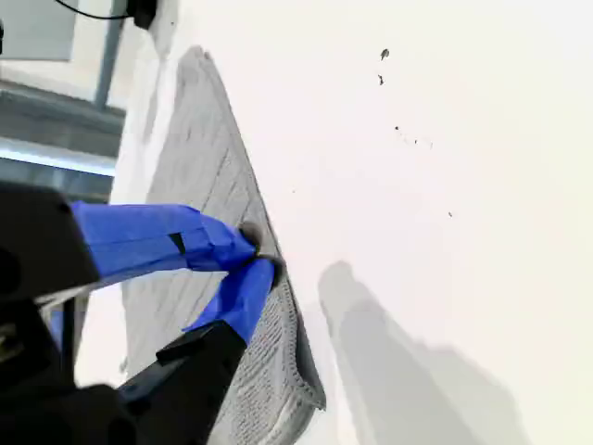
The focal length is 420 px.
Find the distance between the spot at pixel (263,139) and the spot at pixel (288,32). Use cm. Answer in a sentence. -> The spot at pixel (288,32) lies at a distance from the spot at pixel (263,139) of about 5.1 cm.
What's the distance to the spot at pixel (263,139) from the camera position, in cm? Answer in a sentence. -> The spot at pixel (263,139) sits 20.7 cm from the camera.
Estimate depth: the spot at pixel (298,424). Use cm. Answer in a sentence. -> Relative to the camera, the spot at pixel (298,424) sits at a depth of 15.0 cm.
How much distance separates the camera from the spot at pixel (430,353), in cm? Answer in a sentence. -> From the viewpoint of this photo, the spot at pixel (430,353) is 10.9 cm away.
